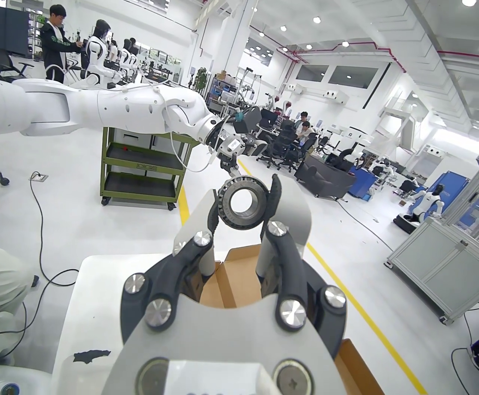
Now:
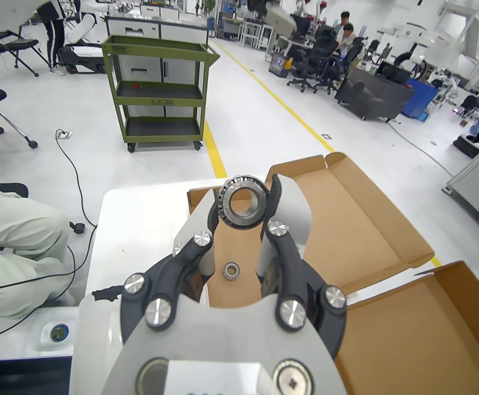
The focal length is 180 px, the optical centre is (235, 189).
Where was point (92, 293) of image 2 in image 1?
[74, 355]
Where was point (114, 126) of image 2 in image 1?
[93, 177]
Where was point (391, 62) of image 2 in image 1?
[337, 154]
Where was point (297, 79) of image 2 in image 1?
[264, 157]
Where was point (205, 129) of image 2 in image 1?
[181, 193]
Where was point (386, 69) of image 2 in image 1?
[333, 160]
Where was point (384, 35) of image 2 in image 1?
[332, 134]
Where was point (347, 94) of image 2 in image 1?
[303, 174]
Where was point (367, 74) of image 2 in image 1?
[318, 161]
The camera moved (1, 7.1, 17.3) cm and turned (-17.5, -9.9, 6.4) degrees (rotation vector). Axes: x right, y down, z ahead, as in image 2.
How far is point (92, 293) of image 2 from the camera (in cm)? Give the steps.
Match in image 1: (74, 355)
Lens distortion: too large to triangulate
Depth by eye ≈ 26.3 cm
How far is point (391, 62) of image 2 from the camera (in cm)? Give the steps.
Match in image 1: (337, 154)
Lens distortion: too large to triangulate
Depth by eye ≈ 257.8 cm
